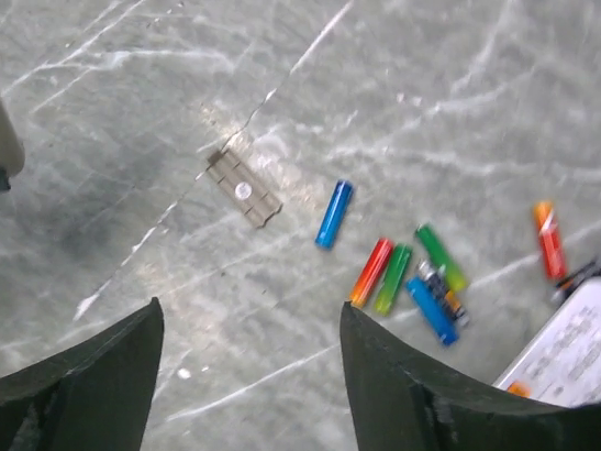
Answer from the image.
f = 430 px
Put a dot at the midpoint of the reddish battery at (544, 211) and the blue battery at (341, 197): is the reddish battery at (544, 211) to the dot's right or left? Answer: Right.
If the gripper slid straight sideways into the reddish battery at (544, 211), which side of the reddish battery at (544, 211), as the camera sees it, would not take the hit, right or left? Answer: Right.
